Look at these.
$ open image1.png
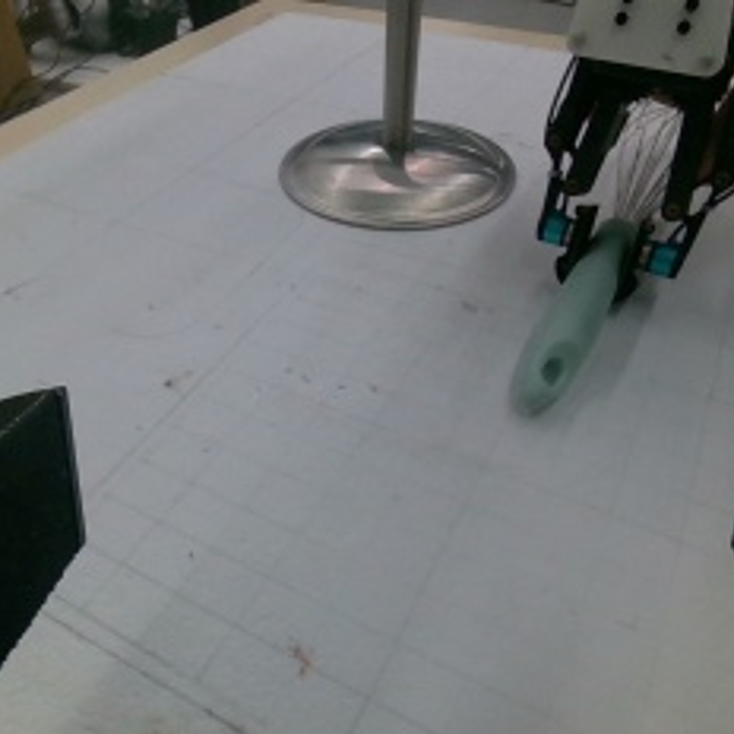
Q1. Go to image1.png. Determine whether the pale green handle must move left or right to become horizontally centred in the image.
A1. left

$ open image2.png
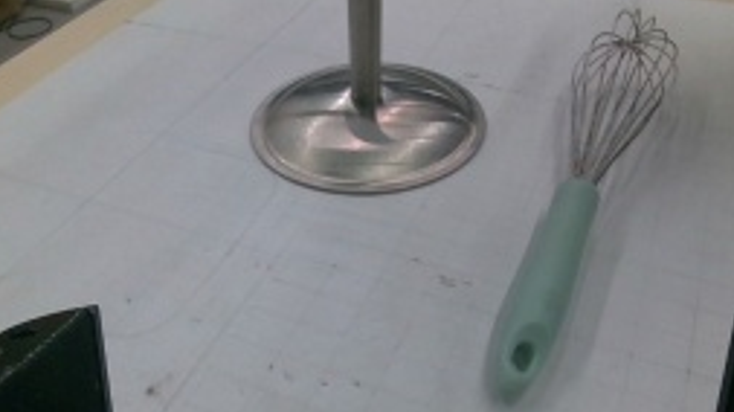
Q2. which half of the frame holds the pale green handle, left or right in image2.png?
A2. right

